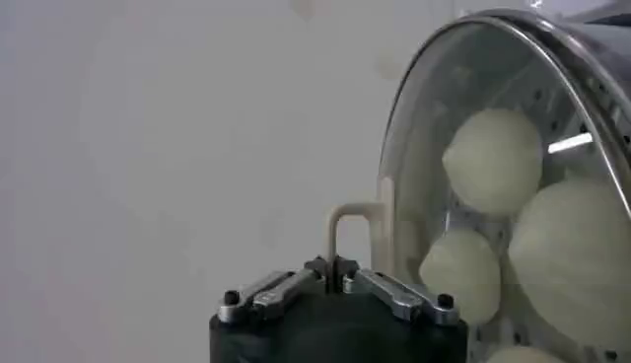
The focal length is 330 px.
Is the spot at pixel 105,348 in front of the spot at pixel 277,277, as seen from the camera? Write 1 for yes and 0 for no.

0

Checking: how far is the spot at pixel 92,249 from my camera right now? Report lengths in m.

0.525 meters

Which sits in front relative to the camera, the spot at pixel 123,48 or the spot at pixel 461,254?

the spot at pixel 461,254

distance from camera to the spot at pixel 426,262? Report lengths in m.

0.272 meters

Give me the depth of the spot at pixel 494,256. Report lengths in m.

0.251 meters

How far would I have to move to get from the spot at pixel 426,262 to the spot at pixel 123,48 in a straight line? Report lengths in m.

0.630 meters

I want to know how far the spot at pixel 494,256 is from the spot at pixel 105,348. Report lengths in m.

0.560 meters

